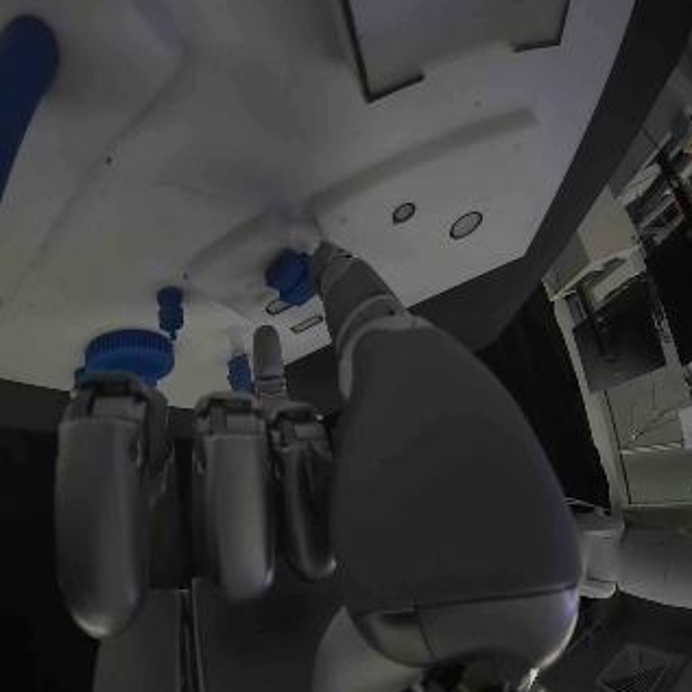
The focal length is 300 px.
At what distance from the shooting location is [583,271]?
109.5cm

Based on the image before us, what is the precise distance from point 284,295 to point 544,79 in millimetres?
153

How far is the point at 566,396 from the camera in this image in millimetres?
1042

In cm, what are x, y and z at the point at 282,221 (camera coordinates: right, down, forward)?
(-2.9, -4.6, 13.0)

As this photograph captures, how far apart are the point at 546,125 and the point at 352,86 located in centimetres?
10.7

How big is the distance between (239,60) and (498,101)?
104 mm

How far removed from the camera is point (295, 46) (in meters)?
0.07

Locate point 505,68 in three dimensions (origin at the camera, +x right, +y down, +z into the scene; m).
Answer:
(0.064, -0.090, 0.089)

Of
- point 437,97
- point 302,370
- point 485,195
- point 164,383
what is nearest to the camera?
point 437,97

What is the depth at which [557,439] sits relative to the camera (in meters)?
1.01

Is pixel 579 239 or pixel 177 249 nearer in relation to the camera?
pixel 177 249

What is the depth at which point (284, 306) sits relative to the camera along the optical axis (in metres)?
0.19

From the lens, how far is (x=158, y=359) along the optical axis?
17.3cm

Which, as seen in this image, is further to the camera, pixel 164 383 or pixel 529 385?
pixel 529 385

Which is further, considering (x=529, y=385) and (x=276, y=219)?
(x=529, y=385)

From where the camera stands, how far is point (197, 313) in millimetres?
170

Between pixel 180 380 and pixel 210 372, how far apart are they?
0.105 feet

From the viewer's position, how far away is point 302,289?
0.15 m

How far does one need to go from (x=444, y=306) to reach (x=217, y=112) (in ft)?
0.89

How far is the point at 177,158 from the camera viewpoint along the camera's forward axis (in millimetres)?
86

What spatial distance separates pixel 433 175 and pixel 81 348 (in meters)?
0.22

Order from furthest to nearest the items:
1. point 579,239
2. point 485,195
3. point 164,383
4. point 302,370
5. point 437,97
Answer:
point 579,239
point 302,370
point 164,383
point 485,195
point 437,97

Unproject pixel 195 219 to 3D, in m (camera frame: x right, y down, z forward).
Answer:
(-0.063, -0.044, 0.111)
